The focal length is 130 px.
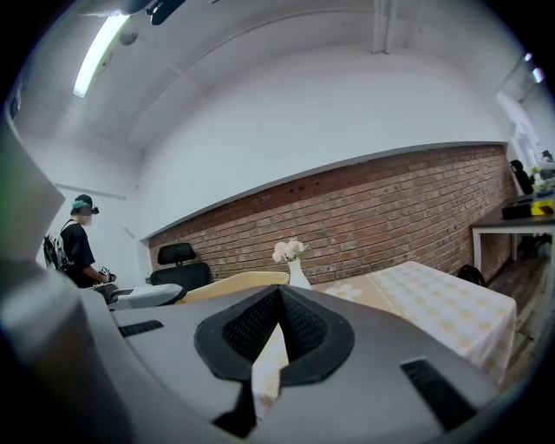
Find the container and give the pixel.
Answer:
[230, 284]

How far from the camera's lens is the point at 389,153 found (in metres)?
0.655

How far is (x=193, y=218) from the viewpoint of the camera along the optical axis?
1253 mm

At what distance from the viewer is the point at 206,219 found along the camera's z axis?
118.8cm

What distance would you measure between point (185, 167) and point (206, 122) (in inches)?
21.64

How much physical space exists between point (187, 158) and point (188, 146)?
0.171m

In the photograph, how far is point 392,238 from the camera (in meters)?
0.703

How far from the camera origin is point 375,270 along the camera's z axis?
0.721 metres

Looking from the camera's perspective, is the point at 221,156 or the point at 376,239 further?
the point at 221,156

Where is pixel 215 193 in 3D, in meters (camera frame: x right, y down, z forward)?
(-0.504, -0.213, 0.992)

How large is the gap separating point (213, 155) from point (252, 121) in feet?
1.474

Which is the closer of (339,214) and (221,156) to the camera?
(339,214)

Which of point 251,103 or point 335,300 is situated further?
point 251,103

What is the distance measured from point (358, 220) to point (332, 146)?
513 millimetres

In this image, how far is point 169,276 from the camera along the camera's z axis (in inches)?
35.32

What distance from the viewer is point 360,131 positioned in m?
0.683

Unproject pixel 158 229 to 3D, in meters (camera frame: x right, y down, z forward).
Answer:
(-1.471, 0.115, 1.282)

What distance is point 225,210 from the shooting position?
112.0 cm
